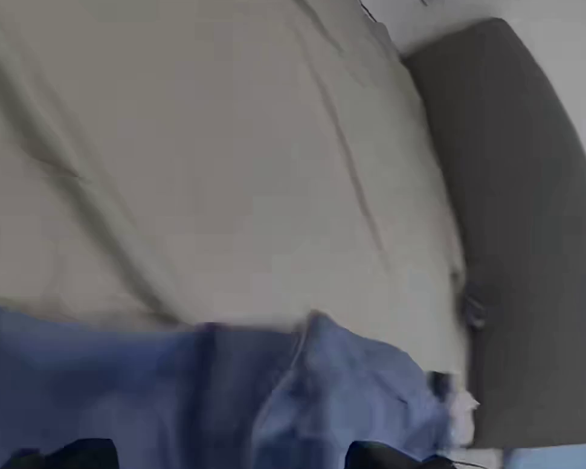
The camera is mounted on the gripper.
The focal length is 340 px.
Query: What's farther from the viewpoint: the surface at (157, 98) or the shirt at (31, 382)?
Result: the surface at (157, 98)
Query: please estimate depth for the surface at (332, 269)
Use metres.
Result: 0.347 m
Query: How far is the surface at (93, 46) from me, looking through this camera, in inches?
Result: 6.7 in
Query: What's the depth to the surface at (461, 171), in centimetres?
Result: 99.2 cm
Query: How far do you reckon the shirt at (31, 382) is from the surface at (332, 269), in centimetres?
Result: 28.5 cm
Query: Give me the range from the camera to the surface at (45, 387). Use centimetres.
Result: 10.7 cm
